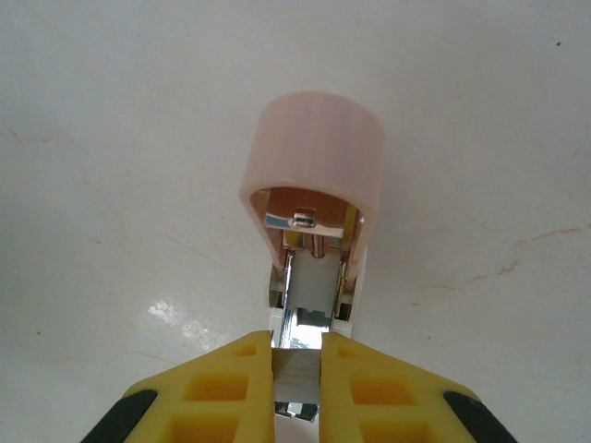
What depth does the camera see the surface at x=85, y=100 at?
That's 13.0 cm.
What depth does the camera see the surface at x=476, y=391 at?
That's 12.1 cm.
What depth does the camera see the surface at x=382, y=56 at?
That's 11.2 cm.
